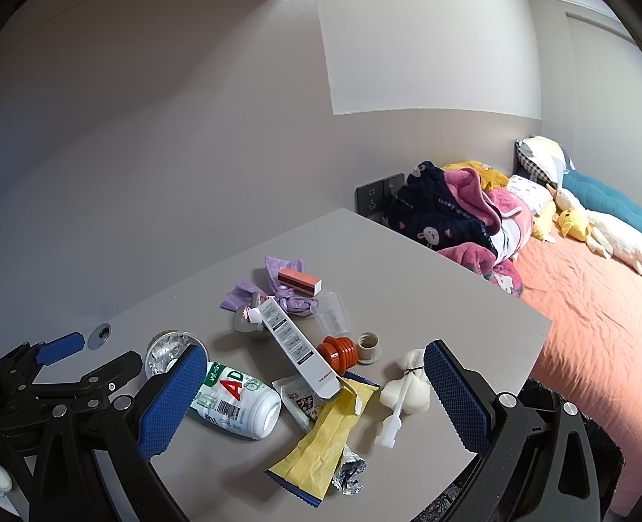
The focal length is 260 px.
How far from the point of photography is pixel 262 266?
0.455m

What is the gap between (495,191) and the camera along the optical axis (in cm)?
67.0

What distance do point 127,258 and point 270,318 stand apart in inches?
11.48

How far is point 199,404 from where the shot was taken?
0.719 ft

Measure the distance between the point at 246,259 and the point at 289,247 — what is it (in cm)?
8.6

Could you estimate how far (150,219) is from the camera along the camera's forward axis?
36.5 cm

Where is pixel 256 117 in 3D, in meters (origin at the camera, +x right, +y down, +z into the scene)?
(-0.110, -0.249, 0.396)

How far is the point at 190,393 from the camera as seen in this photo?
0.277 feet

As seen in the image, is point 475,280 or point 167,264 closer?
point 475,280

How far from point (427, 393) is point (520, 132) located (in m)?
1.826

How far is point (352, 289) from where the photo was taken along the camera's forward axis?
0.381 m

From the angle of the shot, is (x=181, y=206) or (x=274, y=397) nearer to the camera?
(x=274, y=397)

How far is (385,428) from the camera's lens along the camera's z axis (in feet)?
0.632

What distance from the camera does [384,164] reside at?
621 millimetres

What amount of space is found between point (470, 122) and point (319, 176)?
0.722 metres

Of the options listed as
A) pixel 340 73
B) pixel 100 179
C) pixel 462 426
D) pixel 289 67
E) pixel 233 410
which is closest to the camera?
pixel 462 426

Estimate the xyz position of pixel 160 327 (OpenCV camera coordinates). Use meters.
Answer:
(-0.255, 0.103, 0.353)

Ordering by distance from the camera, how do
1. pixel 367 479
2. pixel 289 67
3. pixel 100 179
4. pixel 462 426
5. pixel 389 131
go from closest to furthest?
pixel 462 426 < pixel 367 479 < pixel 100 179 < pixel 289 67 < pixel 389 131

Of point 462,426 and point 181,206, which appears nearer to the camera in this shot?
point 462,426

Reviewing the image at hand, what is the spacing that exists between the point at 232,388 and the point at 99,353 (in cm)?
29.9

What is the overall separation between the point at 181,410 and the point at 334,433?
14.6 centimetres

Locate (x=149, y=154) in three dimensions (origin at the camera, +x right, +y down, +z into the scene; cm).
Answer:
(-26.3, -16.8, 31.9)

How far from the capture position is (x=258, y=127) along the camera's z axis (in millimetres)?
409
